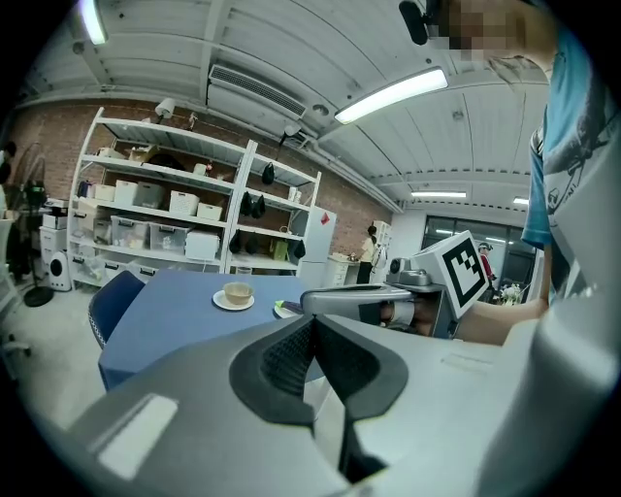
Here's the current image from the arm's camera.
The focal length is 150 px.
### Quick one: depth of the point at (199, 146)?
around 49.3 inches

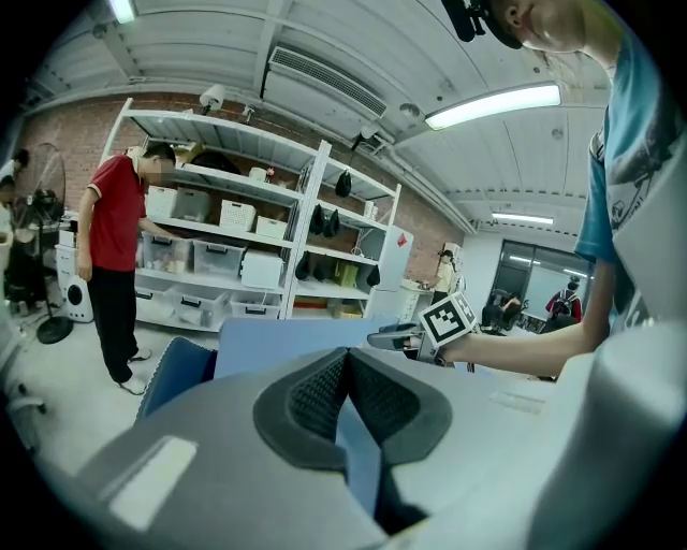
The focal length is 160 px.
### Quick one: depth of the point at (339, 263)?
around 82.8 inches

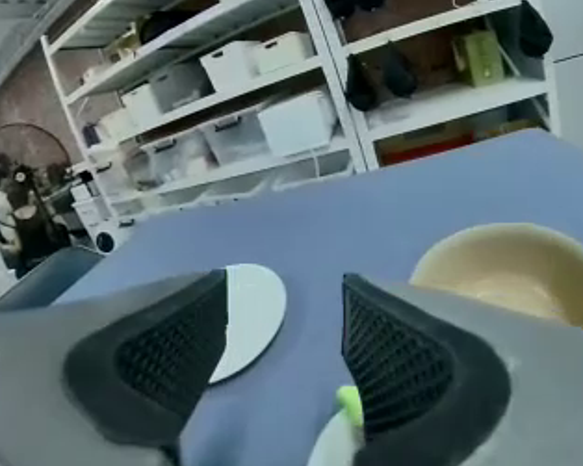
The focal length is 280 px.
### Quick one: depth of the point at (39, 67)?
around 85.8 inches

